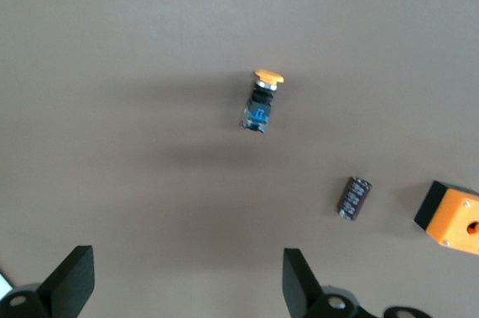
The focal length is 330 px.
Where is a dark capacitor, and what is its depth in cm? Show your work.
Position in the image: (355, 197)
Edge pixels: (343, 217), (362, 179)
Size in the image = sqrt((362 - 343)**2 + (217 - 179)**2) = 42 px
Actual size ~ 6.5 cm
Depth = focal length * actual size / size in the image = 330 * 6.5 / 42 = 51.1 cm
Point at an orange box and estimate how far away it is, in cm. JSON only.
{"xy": [450, 217], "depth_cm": 45.7}
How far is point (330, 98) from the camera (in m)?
0.465
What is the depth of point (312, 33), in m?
0.439
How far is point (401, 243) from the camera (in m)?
0.537
